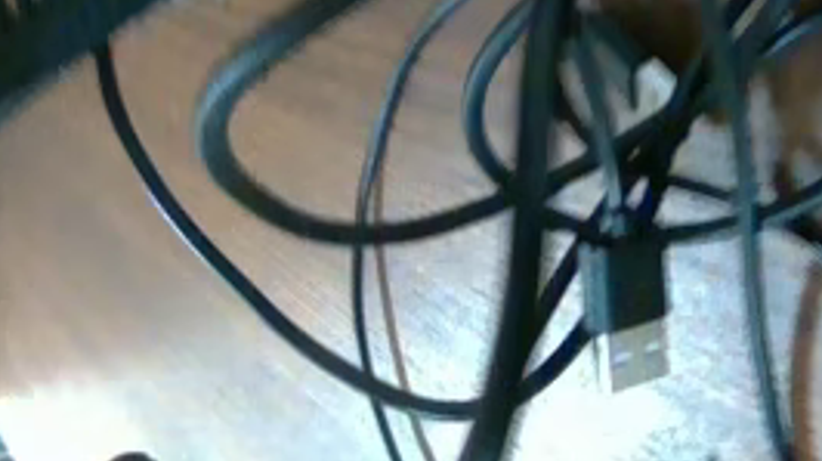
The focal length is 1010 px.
Measured across, the plug at pixel 628,264 comes to 1.4 cm.
